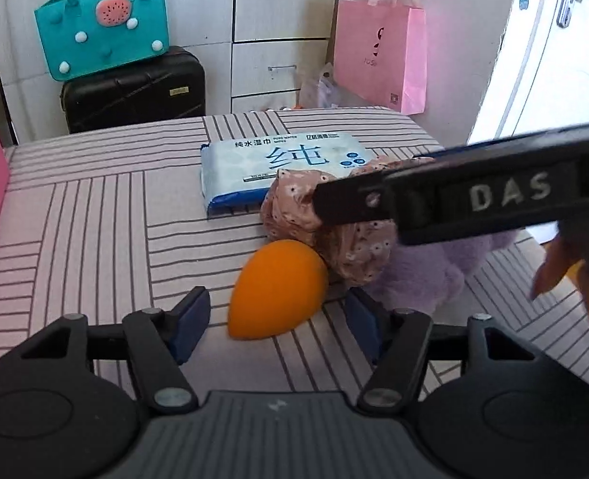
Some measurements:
Compare the depth of the purple plush near (421, 269) and the striped table near (82, 223); which is closer to the camera? Answer: The purple plush
I want to know how far the surface at (308, 82) is from the camera. Answer: 112.5cm
Tell me whether the surface at (325, 48) is closer to the camera than the surface at (304, 334). Answer yes or no. Answer: No
Let me know the depth of the surface at (125, 64). Answer: 69.9cm
Is the surface at (87, 430) more in the foreground than the surface at (234, 381)? Answer yes or no. Answer: Yes
